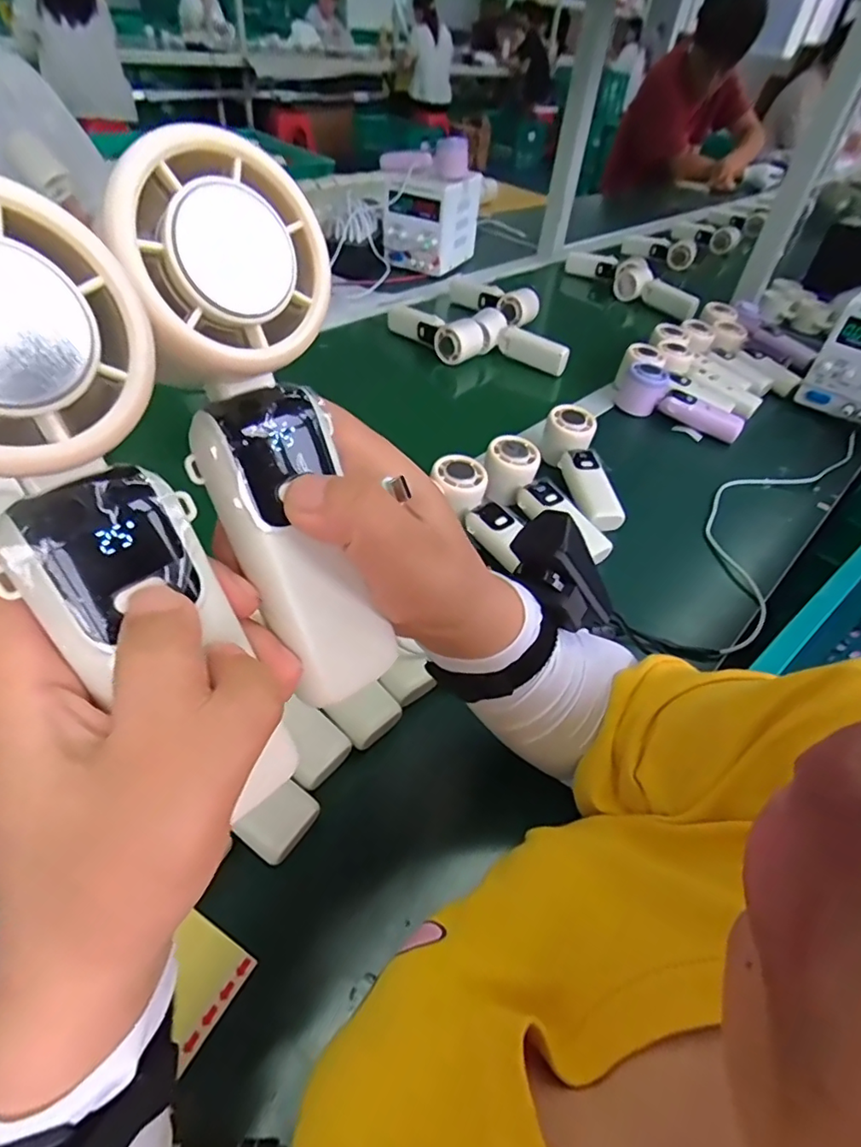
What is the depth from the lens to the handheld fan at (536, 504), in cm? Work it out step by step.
Edges: (497, 437), (596, 564)
Real span across the line of sight ≈ 16.9 cm
Apparent span = sqrt((596 - 497)^2 + (564 - 437)^2) = 161 px
Focal length ≈ 550 px
Depth = focal length * real span / apparent span = 550 * 16.9 / 161 = 57.7 cm
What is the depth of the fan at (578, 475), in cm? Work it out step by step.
Edges: (565, 404), (605, 532)
Real span across the line of sight ≈ 15.0 cm
Apparent span = sqrt((605 - 565)^2 + (532 - 404)^2) = 134 px
Depth = focal length * real span / apparent span = 550 * 15.0 / 134 = 61.6 cm
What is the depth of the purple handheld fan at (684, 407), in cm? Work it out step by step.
Edges: (616, 387), (744, 425)
Real span across the line of sight ≈ 18.4 cm
Apparent span = sqrt((744 - 616)^2 + (425 - 387)^2) = 134 px
Depth = focal length * real span / apparent span = 550 * 18.4 / 134 = 75.5 cm
